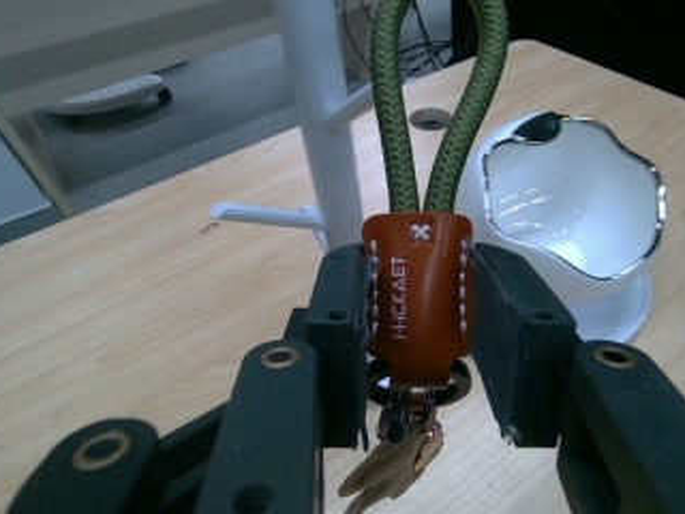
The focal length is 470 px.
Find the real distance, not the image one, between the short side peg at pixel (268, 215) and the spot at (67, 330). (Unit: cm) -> About 25.1 centimeters
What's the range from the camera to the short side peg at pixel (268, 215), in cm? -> About 19.9 centimeters
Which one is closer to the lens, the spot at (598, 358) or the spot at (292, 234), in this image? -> The spot at (598, 358)
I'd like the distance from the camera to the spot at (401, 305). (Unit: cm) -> About 9.6 centimeters
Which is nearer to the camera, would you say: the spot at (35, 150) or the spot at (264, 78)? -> The spot at (35, 150)
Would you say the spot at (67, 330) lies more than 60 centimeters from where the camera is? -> No
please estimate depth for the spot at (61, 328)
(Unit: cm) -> About 36.4 centimeters
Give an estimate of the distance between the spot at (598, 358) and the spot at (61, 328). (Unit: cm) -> About 39.0 centimeters
